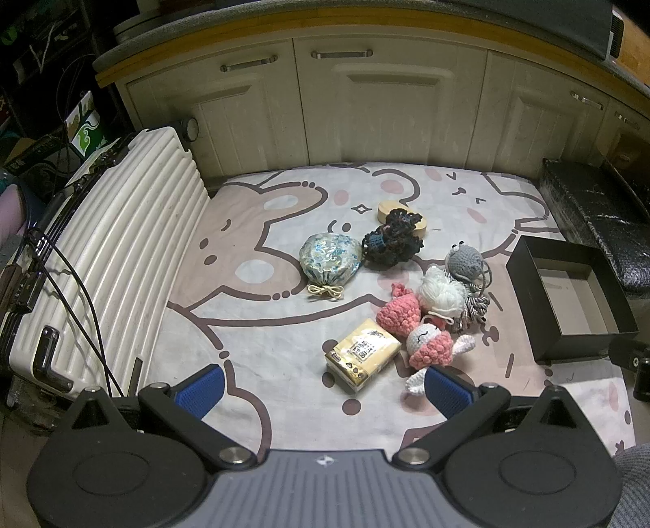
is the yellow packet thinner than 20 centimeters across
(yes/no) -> Yes
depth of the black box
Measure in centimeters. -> 37.3
